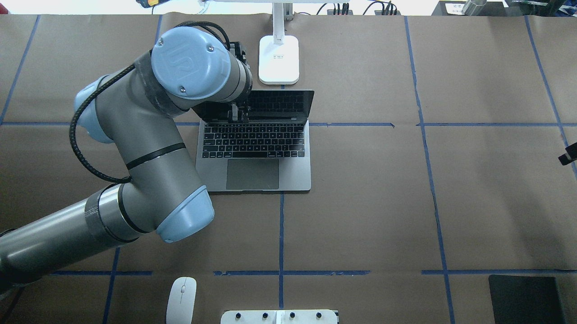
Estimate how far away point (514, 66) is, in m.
0.978
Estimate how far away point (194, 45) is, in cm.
32.9
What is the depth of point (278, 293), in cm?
73.8
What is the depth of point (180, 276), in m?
0.739
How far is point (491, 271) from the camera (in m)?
0.764
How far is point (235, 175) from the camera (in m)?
0.829
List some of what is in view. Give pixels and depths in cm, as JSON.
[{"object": "silver metal cylinder", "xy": [471, 7], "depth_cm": 107.6}]
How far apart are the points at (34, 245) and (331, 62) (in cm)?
84.3
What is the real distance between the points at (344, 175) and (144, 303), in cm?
57.4
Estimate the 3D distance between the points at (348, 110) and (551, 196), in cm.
57.8
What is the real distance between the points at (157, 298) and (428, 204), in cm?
70.3
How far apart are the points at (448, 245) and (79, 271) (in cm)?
89.9
